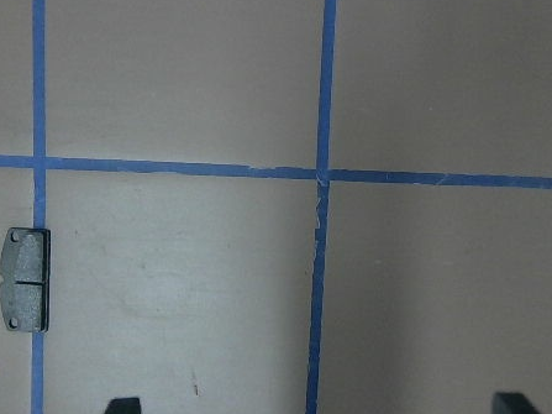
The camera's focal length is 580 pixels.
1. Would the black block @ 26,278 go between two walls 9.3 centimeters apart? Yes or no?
yes
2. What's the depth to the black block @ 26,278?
The camera is 0.492 meters from the black block @ 26,278.
